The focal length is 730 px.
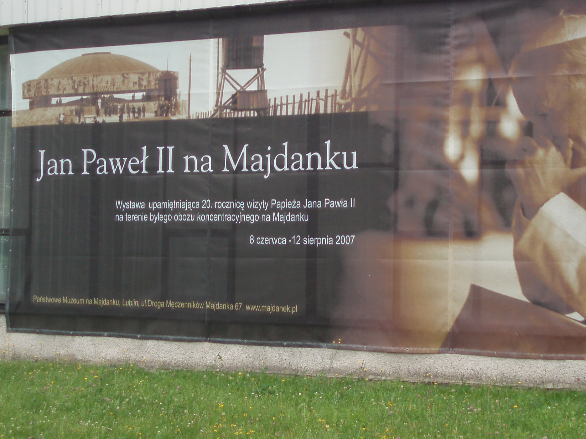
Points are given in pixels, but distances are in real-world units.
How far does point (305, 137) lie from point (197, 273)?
2.33 metres

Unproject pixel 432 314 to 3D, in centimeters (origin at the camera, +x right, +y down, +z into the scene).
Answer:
(167, 114, 867)

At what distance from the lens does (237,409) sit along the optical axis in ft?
25.3

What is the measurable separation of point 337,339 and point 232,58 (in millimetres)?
3931

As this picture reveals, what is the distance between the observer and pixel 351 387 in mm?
8520

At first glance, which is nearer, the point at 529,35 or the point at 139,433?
the point at 139,433

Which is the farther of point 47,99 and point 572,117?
point 47,99

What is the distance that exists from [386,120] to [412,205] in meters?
1.10

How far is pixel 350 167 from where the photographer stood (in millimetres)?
9113

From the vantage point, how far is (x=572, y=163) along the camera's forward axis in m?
8.21

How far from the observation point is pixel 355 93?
9.13m

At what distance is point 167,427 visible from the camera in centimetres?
709

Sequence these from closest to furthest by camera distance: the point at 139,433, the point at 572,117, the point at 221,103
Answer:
1. the point at 139,433
2. the point at 572,117
3. the point at 221,103

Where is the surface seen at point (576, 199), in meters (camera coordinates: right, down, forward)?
(3.23, -0.23, 8.18)

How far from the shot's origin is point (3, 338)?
10900mm

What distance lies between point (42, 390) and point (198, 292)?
2276 mm

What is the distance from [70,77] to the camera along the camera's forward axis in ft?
35.0

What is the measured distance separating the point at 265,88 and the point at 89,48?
9.26 feet

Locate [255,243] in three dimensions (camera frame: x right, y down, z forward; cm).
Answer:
(-49, 31, 955)

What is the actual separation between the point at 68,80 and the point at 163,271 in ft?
10.3

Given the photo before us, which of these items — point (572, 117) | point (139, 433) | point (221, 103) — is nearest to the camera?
point (139, 433)

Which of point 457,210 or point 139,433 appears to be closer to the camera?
point 139,433

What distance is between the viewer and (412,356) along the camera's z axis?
8.80 metres
